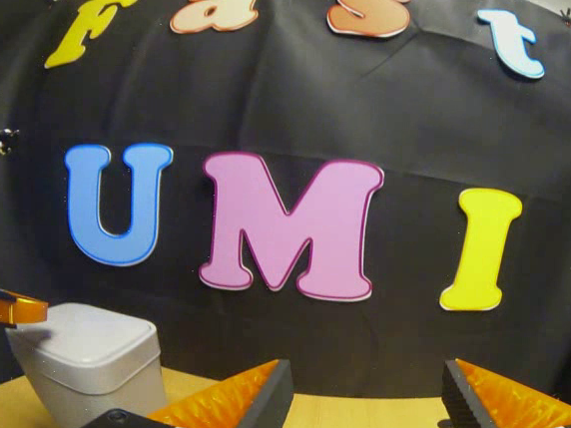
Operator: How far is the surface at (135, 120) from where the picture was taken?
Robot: 64.9 cm.
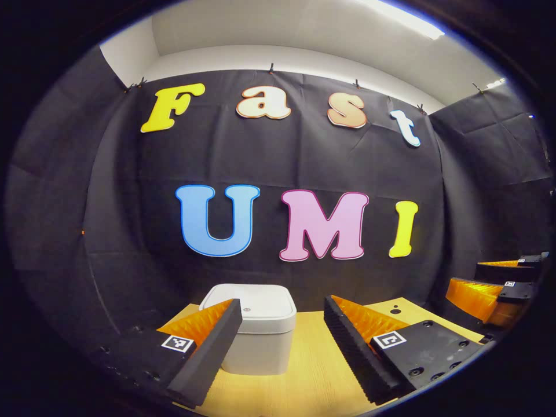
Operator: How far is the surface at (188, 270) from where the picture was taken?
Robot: 69.1 cm.
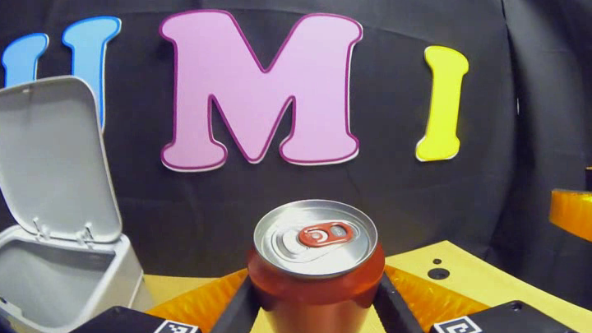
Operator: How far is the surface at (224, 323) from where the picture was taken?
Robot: 8.3 cm.
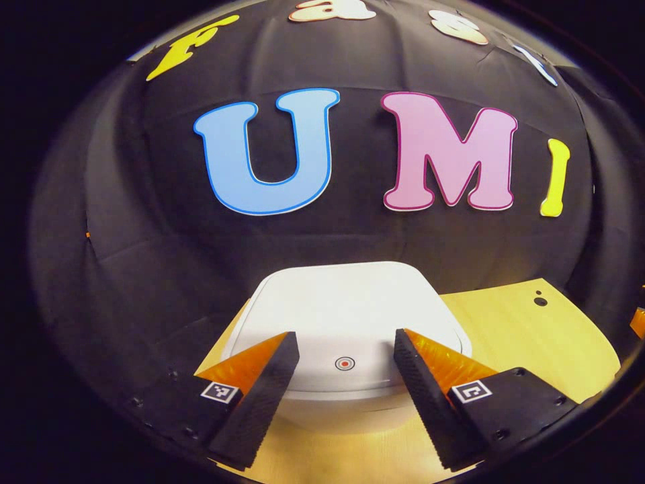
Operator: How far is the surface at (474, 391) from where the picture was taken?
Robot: 4.9 cm.
